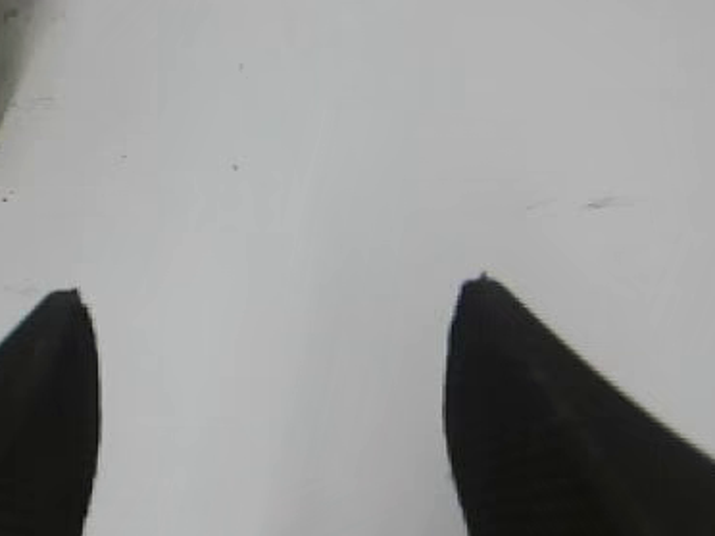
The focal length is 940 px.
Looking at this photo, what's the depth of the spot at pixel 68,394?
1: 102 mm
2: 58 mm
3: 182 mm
1
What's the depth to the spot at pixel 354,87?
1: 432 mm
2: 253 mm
1
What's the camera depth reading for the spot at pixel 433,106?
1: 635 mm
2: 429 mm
2
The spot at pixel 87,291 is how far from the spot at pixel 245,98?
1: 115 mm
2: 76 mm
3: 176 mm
1
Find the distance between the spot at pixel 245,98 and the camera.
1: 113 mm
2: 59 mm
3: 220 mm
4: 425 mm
4
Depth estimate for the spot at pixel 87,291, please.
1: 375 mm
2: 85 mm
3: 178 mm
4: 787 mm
1
